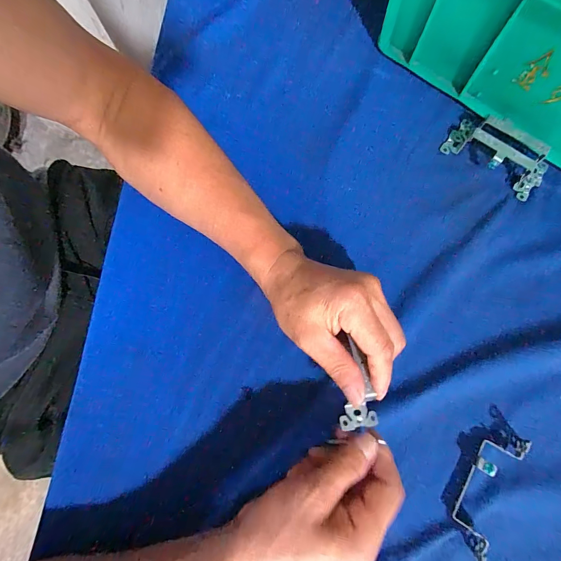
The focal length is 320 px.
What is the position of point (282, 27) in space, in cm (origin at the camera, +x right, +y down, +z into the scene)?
(0.4, -31.5, 40.4)

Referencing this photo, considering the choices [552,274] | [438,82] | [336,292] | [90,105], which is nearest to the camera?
[336,292]

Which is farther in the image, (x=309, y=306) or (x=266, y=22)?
(x=266, y=22)

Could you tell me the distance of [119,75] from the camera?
279 mm

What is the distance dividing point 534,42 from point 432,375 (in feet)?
1.013

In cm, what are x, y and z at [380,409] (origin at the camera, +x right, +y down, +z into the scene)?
(9.1, 11.7, 28.9)

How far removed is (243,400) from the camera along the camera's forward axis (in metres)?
0.315

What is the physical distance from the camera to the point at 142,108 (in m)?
0.286

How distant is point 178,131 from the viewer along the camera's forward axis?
0.287 meters

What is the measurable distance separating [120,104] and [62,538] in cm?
36.5

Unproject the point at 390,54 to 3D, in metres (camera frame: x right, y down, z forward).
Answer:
(0.128, -0.261, 0.369)

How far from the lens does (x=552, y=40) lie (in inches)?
10.24

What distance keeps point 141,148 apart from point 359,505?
0.328m

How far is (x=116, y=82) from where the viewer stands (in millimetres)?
277

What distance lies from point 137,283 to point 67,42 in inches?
8.06

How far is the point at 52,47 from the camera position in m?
0.239

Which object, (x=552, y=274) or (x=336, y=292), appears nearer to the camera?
(x=336, y=292)

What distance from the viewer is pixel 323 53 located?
0.398 m

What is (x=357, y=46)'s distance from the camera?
1.255ft

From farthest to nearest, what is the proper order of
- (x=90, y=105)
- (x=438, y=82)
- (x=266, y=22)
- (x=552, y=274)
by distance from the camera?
(x=266, y=22) > (x=438, y=82) > (x=552, y=274) > (x=90, y=105)

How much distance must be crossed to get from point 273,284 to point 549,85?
317 mm

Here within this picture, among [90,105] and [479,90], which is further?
[479,90]
